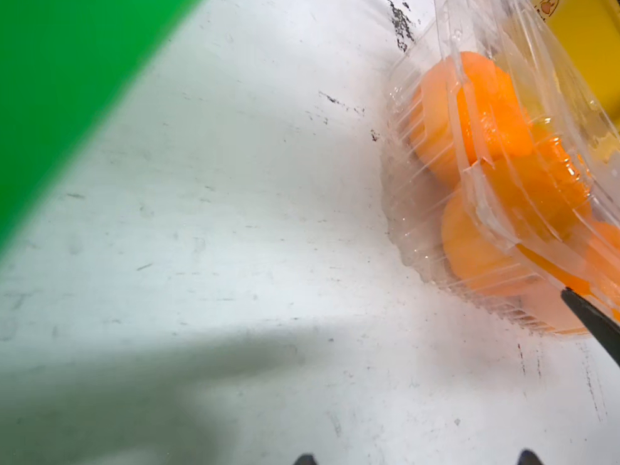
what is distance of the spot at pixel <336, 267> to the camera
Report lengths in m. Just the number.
0.174
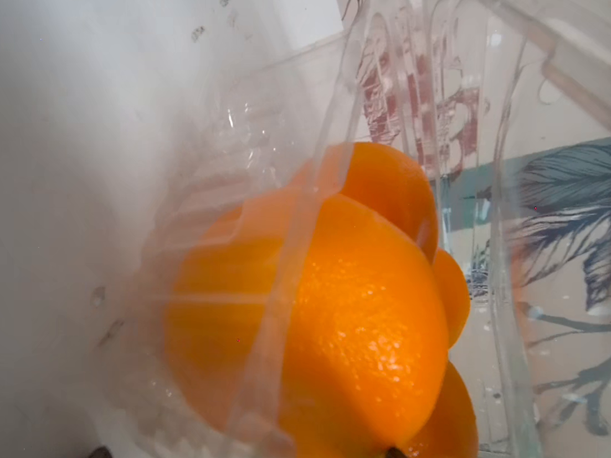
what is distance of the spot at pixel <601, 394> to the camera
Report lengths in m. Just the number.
0.676
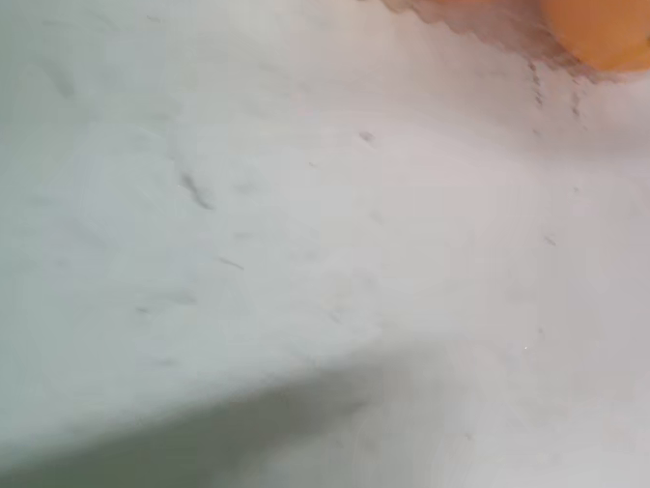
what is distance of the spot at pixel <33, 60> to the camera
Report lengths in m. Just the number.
0.148
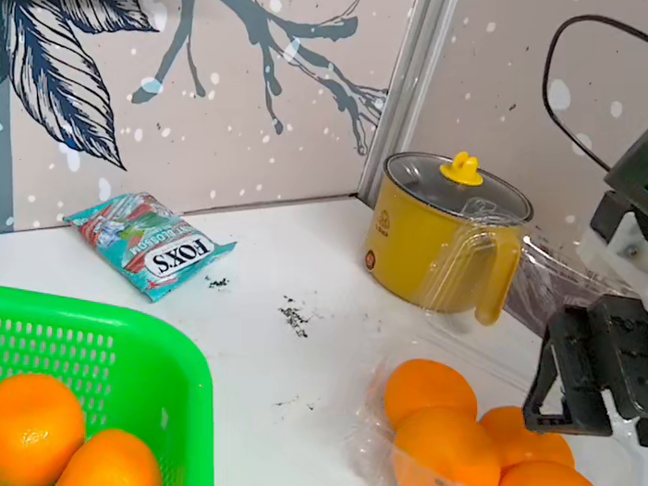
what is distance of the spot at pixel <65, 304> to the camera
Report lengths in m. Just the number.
0.422
